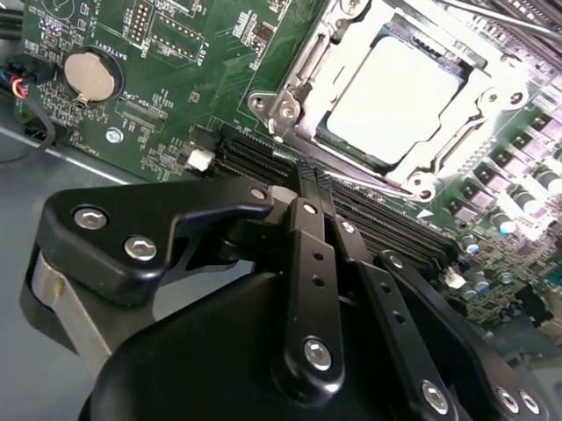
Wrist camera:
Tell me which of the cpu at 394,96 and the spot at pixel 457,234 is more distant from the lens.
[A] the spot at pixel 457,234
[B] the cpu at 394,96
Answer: A
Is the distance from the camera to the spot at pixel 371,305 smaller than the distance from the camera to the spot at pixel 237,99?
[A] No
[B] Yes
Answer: B
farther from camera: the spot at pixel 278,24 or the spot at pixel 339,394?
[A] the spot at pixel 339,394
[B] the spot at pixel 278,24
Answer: B
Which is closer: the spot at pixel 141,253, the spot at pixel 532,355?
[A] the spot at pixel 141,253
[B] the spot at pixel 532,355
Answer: A
